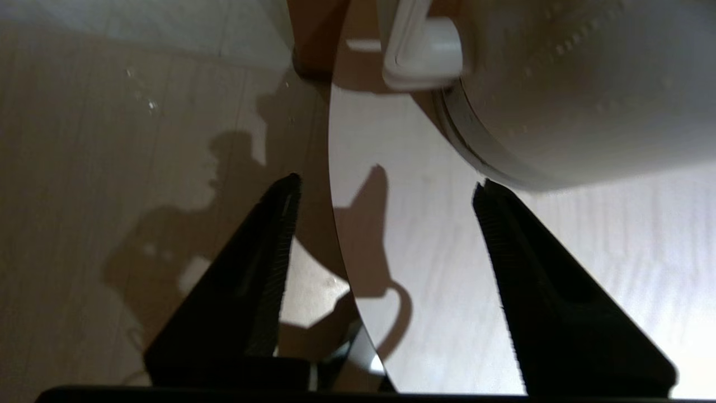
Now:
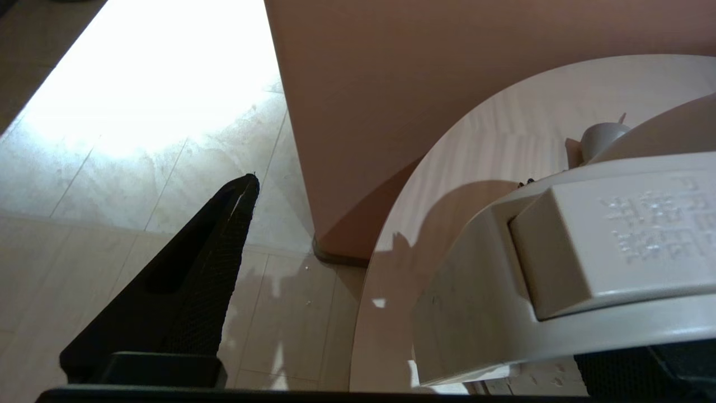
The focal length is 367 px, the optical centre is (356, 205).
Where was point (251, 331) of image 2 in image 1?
[235, 144]
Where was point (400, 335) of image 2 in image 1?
[377, 76]
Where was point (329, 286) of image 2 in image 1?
[310, 104]
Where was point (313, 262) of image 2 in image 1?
[293, 78]
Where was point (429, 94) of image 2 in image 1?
out of view
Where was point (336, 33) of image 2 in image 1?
out of view
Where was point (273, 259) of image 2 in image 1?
[252, 74]
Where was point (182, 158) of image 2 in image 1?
out of view
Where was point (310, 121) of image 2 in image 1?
out of view
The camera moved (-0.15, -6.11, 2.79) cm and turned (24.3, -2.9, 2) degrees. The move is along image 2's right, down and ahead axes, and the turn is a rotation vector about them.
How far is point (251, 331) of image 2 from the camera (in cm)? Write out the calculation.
In image 1: (235, 144)
Lens distortion: small
Without the rotation = (235, 144) rotated by (-24.3, 2.9, -2) degrees = (254, 306)
Disparity in y = 306 - 331 = -25 px
Pixels from centre = 306 - 205 = 101 px
Depth = (focal length × move down - pixels from centre × move ahead) / disparity = (367 × (-6.11) - 101 × 2.79) / (-25) = (-2242.37 - 281.79) / (-25) = -2524.16 / (-25) = 101.0 cm
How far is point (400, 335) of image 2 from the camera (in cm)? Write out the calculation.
In image 1: (377, 76)
Lens distortion: small
Without the rotation = (377, 76) rotated by (-24.3, 2.9, -2) degrees = (393, 236)
Disparity in y = 236 - 335 = -99 px
Pixels from centre = 236 - 205 = 31 px
Depth = (focal length × move down - pixels from centre × move ahead) / disparity = (367 × (-6.11) - 31 × 2.79) / (-99) = (-2242.37 - 86.49) / (-99) = -2328.86 / (-99) = 23.5 cm
